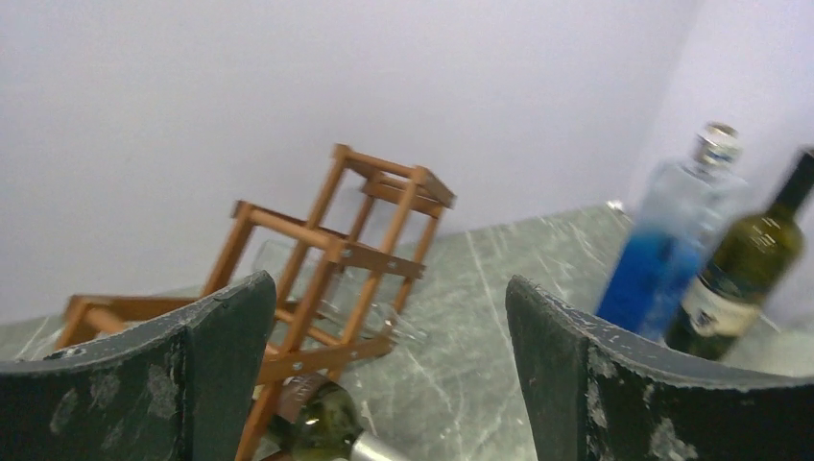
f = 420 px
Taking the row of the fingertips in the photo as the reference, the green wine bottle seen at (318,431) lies below it.
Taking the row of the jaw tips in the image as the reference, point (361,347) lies below it.
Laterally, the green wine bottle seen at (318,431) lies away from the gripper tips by 2.8 in to the left.
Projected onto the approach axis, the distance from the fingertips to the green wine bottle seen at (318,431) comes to 0.5 in.
